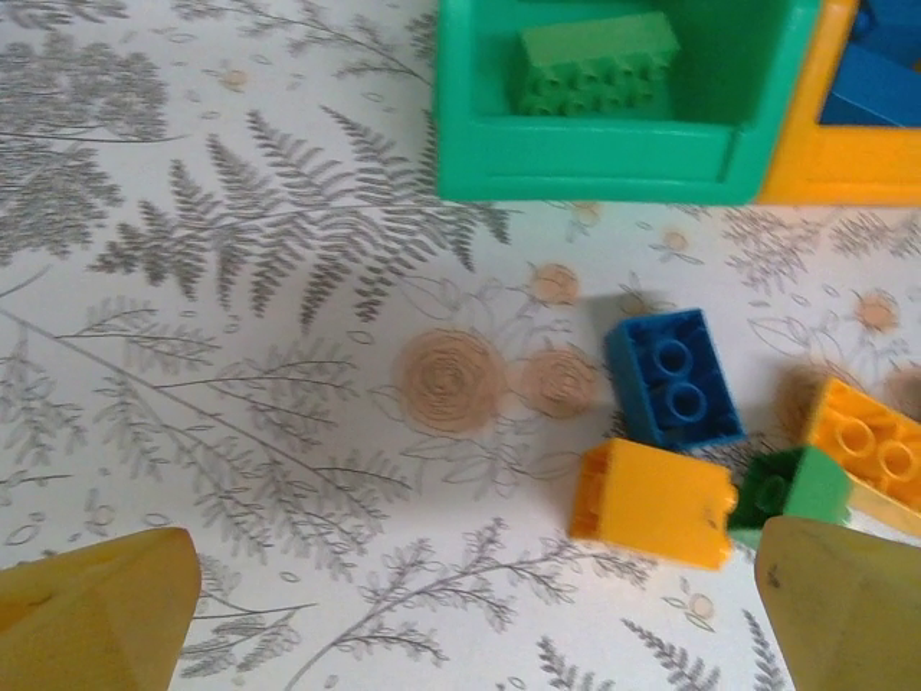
### To make the studs-up orange brick located at (871, 448)'s bounding box enclose the blue two-by-two brick located at (674, 377) as well, do you extend it on the right or left side?
[a] right
[b] left
b

### If someone pokes the right side of the small green brick located at (789, 487) from the camera's perspective, does it slide closer or farther with respect to the long green brick located at (597, 65)?
[a] closer
[b] farther
a

### If a caption for this image read 'the long green brick located at (597, 65) is on the right, the small green brick located at (789, 487) is on the left', would the caption contain an error?
[a] yes
[b] no
a

### If the photo were a map with north at the top, would the blue two-by-two brick located at (674, 377) be south of the long green brick located at (597, 65)?
[a] no
[b] yes
b

### If this photo were printed on thin paper and viewed through the back against a light, would the studs-up orange brick located at (871, 448) appear to the right or left of the blue two-by-two brick located at (674, 377)?
[a] left
[b] right
a

